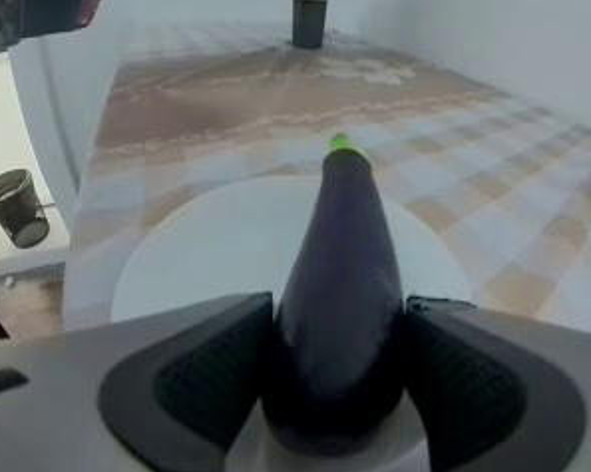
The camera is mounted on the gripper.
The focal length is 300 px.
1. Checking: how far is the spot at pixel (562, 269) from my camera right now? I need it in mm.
148 mm
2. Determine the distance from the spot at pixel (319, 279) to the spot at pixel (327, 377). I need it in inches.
1.3 in
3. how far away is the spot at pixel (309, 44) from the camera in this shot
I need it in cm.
56.0 cm
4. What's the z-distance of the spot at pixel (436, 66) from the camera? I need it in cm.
51.3 cm
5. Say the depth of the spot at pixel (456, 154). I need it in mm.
247 mm
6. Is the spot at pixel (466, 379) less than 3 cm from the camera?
Nope
